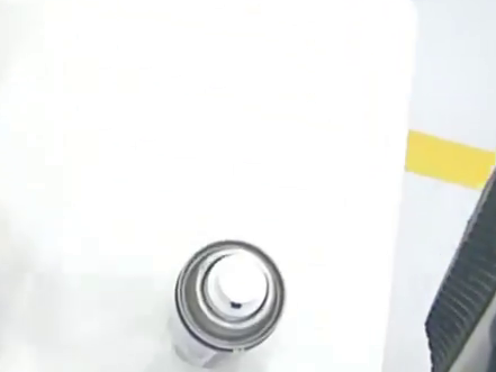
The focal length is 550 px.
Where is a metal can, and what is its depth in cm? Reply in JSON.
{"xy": [228, 304], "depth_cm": 22.8}
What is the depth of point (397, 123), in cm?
37.5
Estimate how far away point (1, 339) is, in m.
0.283
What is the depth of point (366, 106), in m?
0.376
